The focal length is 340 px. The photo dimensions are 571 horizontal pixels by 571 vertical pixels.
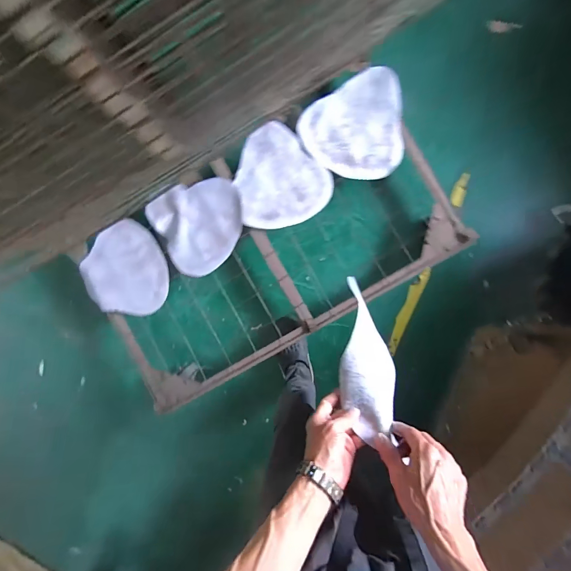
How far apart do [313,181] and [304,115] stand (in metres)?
0.231

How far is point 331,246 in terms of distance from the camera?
1244 mm

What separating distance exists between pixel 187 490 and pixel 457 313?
4.112ft

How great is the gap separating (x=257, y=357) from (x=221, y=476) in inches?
22.10

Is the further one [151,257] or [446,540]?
[151,257]

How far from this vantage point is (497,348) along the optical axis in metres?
1.172

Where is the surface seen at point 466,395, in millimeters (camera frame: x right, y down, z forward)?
(610, 371, 1161)

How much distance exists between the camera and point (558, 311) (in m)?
1.138

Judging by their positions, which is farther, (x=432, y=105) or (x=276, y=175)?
(x=432, y=105)

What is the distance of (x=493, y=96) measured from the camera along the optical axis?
3.957ft

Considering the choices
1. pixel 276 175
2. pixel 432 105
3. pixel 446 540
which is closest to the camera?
pixel 446 540

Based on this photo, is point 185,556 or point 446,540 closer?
point 446,540

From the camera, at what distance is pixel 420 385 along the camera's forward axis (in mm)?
1234

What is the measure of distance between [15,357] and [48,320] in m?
0.210

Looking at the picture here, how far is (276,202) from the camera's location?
1.165m

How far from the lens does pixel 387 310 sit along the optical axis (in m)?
1.237

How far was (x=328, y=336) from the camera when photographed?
4.158ft

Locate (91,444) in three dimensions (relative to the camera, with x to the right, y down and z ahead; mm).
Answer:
(-750, 617, 1333)

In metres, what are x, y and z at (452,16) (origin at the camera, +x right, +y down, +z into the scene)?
(0.558, -0.900, 1.152)

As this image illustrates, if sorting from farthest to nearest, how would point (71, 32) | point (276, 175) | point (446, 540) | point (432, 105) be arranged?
point (432, 105) > point (276, 175) > point (446, 540) > point (71, 32)

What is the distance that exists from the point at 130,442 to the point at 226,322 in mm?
610

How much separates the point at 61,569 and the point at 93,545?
158 mm

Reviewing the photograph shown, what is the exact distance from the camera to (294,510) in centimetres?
41.1
